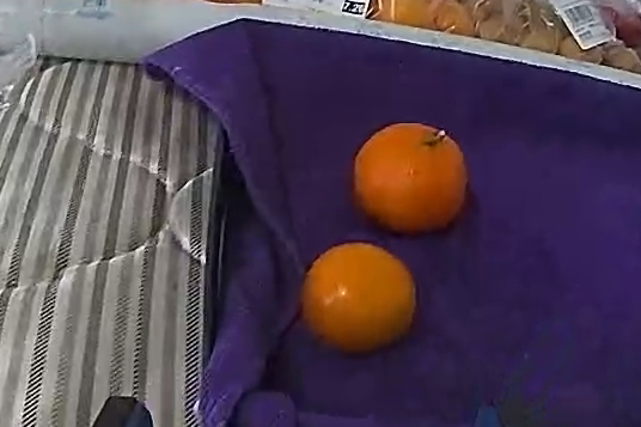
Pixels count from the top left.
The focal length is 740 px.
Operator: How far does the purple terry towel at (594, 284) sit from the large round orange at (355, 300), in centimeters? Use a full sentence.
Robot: The direct distance between the large round orange at (355, 300) and the purple terry towel at (594, 284) works out to 11.4 cm.
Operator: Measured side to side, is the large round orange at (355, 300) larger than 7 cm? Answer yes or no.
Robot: no
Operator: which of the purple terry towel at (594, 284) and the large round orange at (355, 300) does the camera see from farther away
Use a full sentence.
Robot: Ranking the purple terry towel at (594, 284) and the large round orange at (355, 300) by depth, the farther comes out as the purple terry towel.
